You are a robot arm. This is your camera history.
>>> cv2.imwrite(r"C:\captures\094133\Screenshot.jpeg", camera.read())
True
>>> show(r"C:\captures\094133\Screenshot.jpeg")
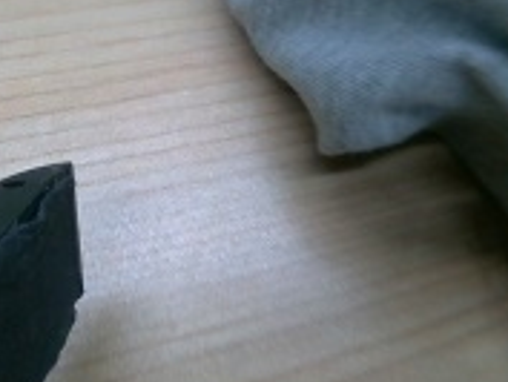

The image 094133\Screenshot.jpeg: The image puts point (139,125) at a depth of 133 mm.
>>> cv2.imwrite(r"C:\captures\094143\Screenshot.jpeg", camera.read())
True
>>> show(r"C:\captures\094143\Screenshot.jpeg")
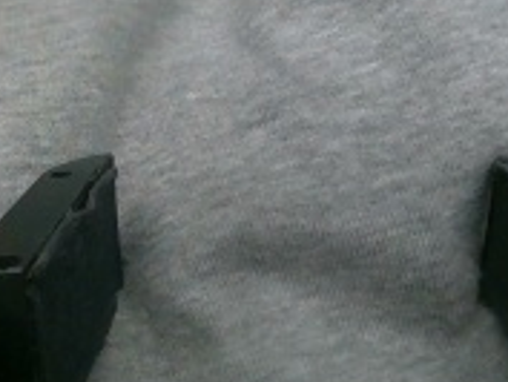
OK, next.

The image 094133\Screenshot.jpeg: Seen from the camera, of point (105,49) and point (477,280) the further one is point (105,49).
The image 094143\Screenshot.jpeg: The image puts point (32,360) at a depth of 68 mm.
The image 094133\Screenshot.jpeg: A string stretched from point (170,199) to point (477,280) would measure 62 mm.
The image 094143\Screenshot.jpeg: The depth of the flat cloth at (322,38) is 111 mm.
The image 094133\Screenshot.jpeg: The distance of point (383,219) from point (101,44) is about 75 mm.
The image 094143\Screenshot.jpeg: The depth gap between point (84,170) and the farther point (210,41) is 27 mm.
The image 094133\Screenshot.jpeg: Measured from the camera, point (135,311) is 114 mm away.
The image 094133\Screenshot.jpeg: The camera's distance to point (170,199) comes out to 126 mm.
